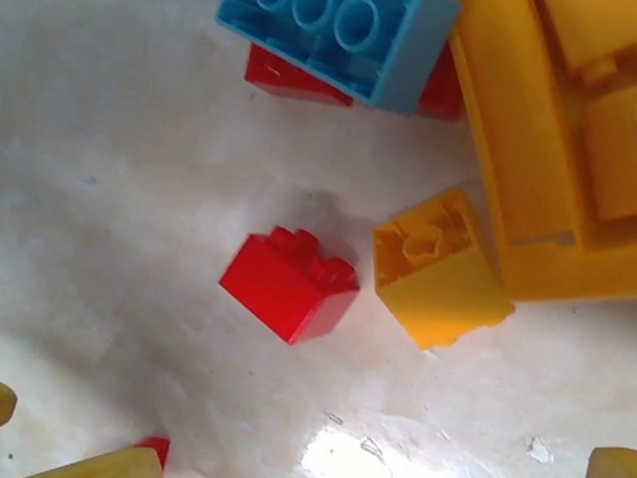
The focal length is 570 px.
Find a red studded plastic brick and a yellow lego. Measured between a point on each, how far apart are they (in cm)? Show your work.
Red studded plastic brick: pixel (299, 290), depth ≈ 16.8 cm
Yellow lego: pixel (436, 283), depth ≈ 15.7 cm
Offset in the image plane ≈ 3.9 cm
Depth offset = 16.8 − 15.7 = 1.1 cm
Straight-line distance = √(offset in the image plane² + depth offset²) = √(3.9² + 1.1²) = 4.1 cm
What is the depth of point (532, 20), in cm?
13.8
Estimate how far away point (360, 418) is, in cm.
19.5
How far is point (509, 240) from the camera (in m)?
0.145
